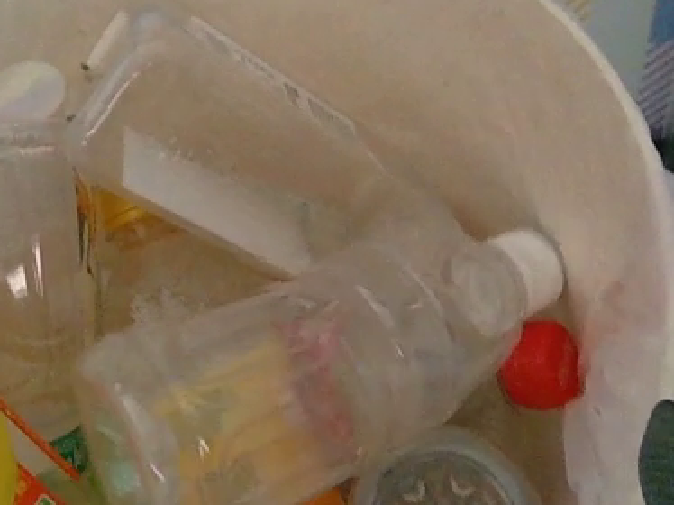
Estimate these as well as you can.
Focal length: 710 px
How far left or right should I steer the arm to line up with the bin seen at (x=469, y=47) in inches? Tell me briefly.
Answer: It's 1.9 in to the right.
Give the up/down error between the gripper's forward axis and the bin seen at (x=469, y=47), measured in the wrist camera view. In inches, please. Tell me briefly.
Answer: Moving 0.3 in up aligns it.
What's the depth of the bin seen at (x=469, y=47) in this frame in inches? Tell me briefly.
Answer: Approximately 9.3 in.
